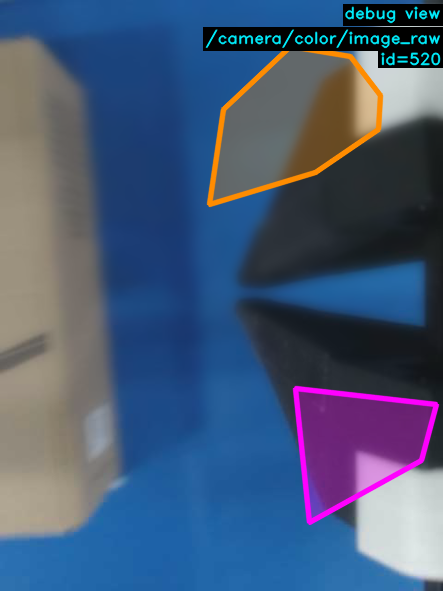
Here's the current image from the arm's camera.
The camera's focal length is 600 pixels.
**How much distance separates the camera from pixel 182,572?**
12.2 in.

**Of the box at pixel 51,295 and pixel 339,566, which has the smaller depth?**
The box at pixel 51,295.

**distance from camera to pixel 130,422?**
12.3 in.

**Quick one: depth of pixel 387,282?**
12.0 in.

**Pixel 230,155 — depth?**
12.0 in.

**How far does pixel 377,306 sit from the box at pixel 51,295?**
6.3 in.

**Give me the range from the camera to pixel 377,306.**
12.0 in.

